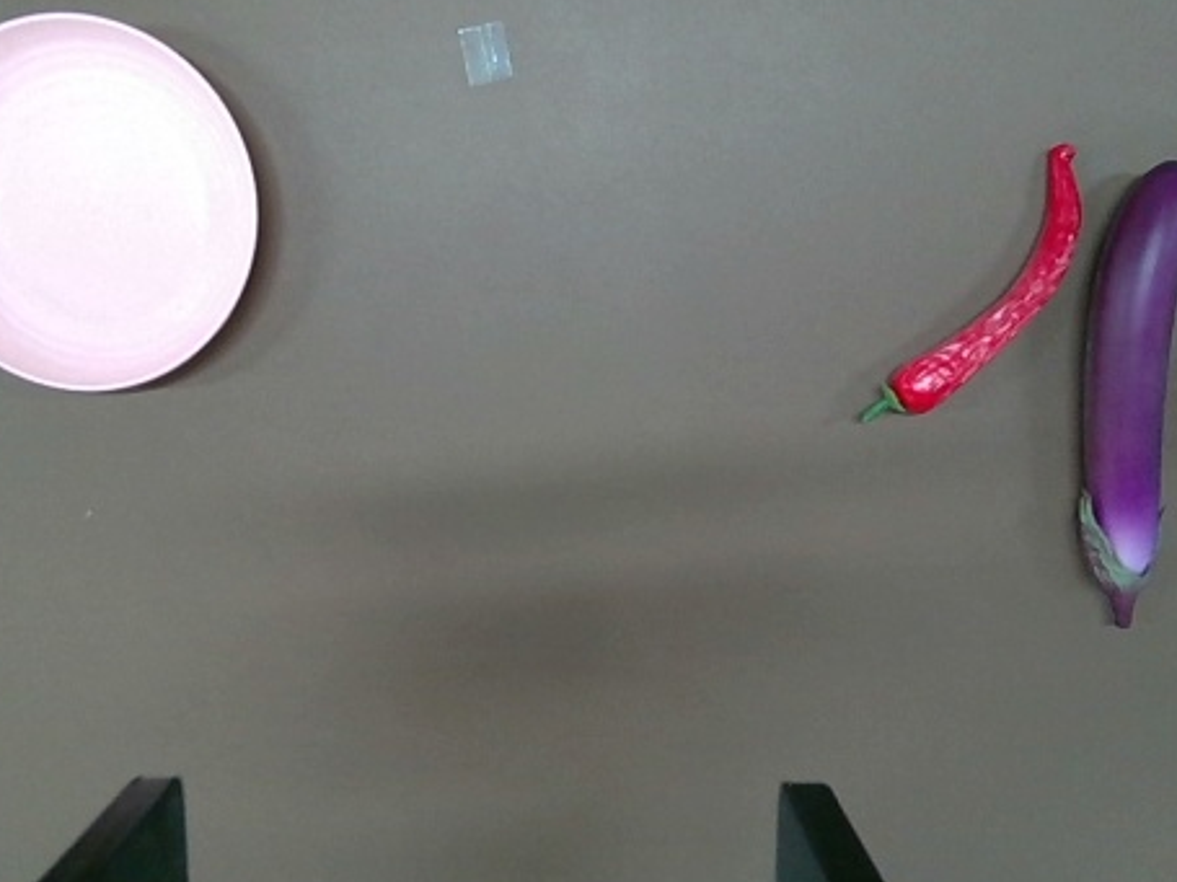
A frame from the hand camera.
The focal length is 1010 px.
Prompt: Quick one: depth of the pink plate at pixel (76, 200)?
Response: Its depth is about 55.2 centimetres.

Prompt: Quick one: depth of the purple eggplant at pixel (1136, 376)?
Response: Its depth is about 51.0 centimetres.

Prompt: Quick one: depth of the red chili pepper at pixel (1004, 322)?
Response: Its depth is about 52.3 centimetres.

